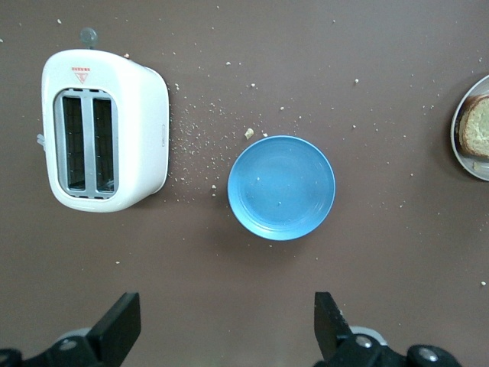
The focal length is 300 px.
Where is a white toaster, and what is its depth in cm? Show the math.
Pixel: (105, 118)
Endpoints: (103, 51), (103, 211)
Apparent size = 211 − 51 = 160 px
Actual size ≈ 21.5 cm
Distance from the camera = focal length × actual size ÷ apparent size = 300 × 21.5 ÷ 160 = 40.3 cm
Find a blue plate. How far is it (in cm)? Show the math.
Pixel: (280, 183)
Endpoints: (228, 187), (335, 187)
Apparent size = 335 − 228 = 107 px
Actual size ≈ 19.6 cm
Distance from the camera = focal length × actual size ÷ apparent size = 300 × 19.6 ÷ 107 = 55.0 cm
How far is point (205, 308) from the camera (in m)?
0.628
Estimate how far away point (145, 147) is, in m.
0.438
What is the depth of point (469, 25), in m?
0.502
